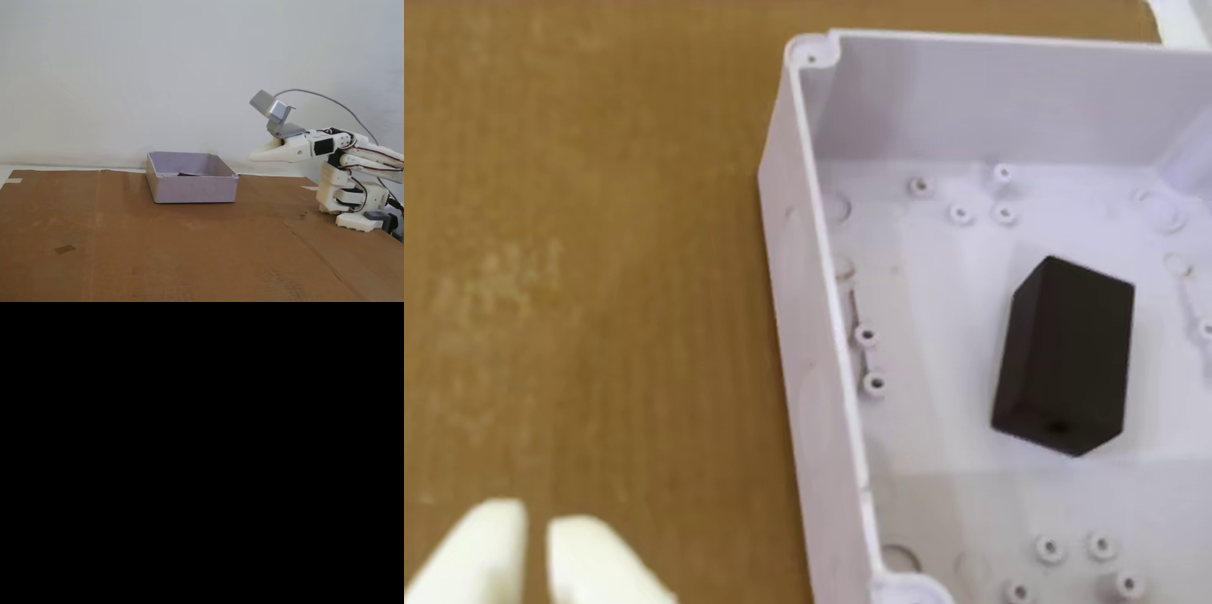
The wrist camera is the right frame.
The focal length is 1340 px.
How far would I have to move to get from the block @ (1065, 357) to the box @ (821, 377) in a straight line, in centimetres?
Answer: 5 cm
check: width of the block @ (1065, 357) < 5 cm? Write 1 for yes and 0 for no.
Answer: 1
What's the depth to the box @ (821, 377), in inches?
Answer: 9 in
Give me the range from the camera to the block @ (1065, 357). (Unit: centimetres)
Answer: 25 cm
